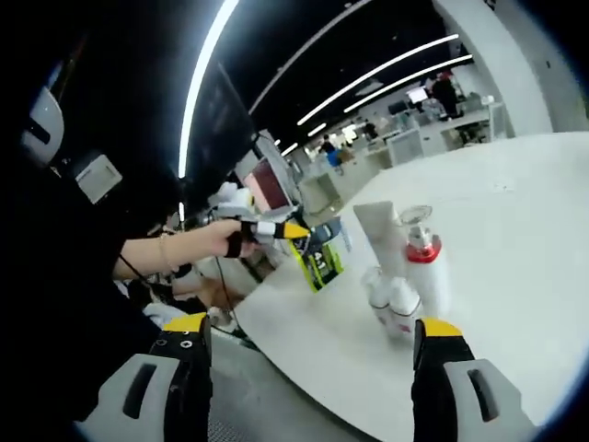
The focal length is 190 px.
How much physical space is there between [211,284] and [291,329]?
56.49 inches

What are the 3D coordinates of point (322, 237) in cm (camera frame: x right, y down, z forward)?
(3.4, 1.7, 40.1)

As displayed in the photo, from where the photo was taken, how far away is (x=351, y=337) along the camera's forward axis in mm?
276

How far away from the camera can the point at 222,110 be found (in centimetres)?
61.2

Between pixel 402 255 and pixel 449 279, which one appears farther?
pixel 449 279

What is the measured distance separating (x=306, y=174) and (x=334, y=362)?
3.857m

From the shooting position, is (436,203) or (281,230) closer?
(281,230)

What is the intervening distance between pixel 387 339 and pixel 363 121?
5.473 metres

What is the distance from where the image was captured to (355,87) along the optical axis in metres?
4.103

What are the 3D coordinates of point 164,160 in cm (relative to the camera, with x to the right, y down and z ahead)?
(-278.2, -134.3, 289.0)

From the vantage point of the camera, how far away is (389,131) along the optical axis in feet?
13.593

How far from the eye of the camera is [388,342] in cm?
23.1

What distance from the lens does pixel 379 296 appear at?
7.88 inches

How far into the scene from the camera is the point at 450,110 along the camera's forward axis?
8.235 ft

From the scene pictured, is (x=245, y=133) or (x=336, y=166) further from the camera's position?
(x=336, y=166)

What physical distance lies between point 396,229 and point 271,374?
33.0cm

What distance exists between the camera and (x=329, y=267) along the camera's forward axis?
434 millimetres
